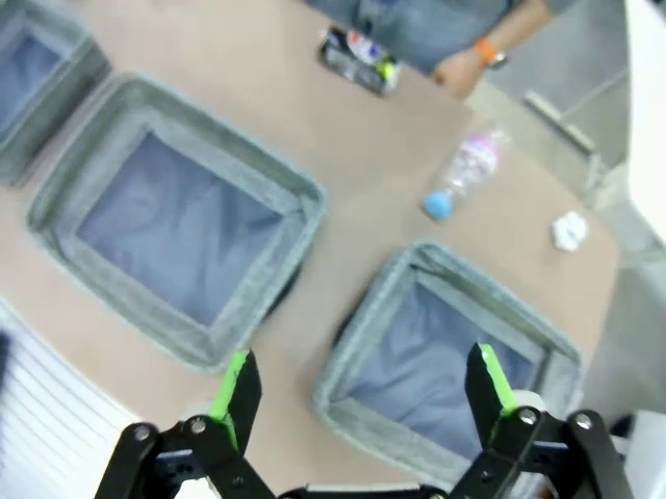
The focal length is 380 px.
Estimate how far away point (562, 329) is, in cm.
48.2
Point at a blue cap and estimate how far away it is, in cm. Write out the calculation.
Pixel: (438, 205)
Endpoints: (424, 206), (452, 206)
Size in the image = 452 - 424 = 28 px
True size ~ 3.5 cm
Distance from the camera = focal length * true size / size in the image = 380 * 3.5 / 28 = 47.5 cm
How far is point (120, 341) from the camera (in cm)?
38.7
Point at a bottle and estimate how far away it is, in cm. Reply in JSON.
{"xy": [475, 161], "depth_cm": 45.1}
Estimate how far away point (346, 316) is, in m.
0.435
